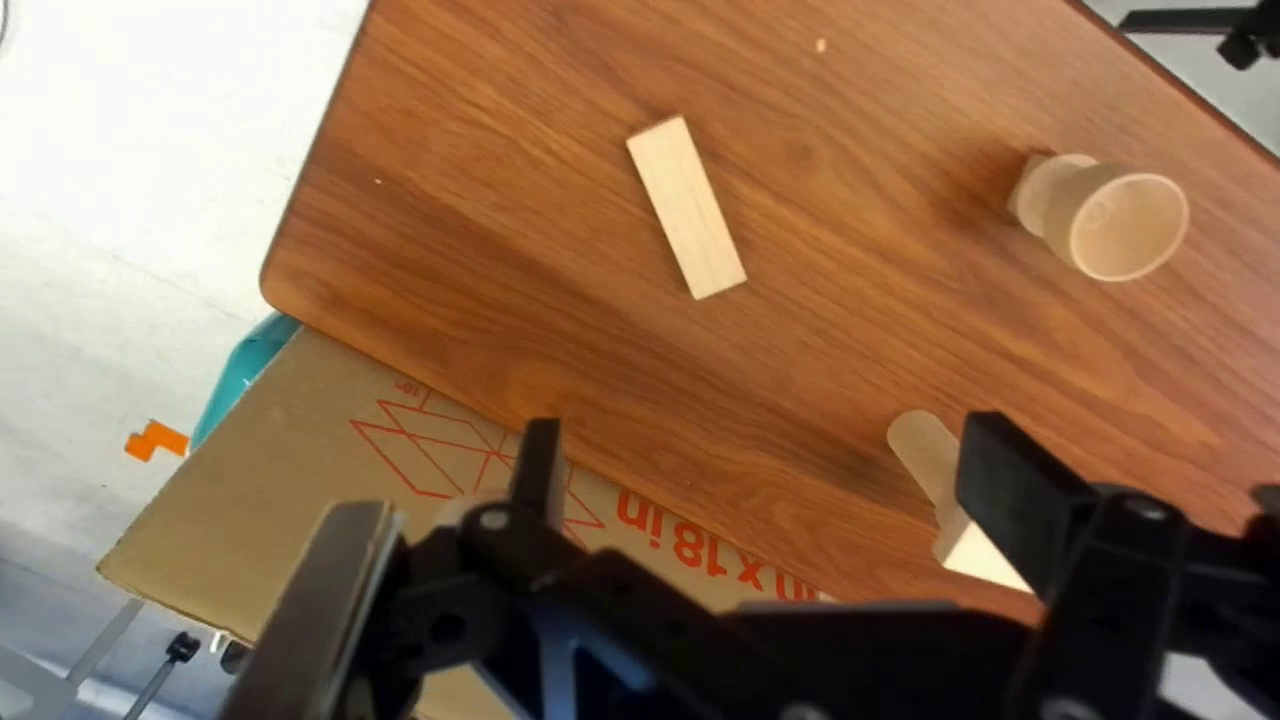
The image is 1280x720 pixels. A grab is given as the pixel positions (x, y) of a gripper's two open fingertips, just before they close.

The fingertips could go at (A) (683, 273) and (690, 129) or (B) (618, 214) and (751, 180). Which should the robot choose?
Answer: B

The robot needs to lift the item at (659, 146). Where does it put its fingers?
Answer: [[642, 226], [734, 187]]

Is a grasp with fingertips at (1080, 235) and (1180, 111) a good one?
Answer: No

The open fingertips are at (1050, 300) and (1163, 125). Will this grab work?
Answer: Yes

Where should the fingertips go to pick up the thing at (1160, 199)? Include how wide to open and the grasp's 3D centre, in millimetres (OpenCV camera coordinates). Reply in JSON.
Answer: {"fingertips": [[1047, 278], [1142, 143]], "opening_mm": 67, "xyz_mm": [205, -67, 332]}

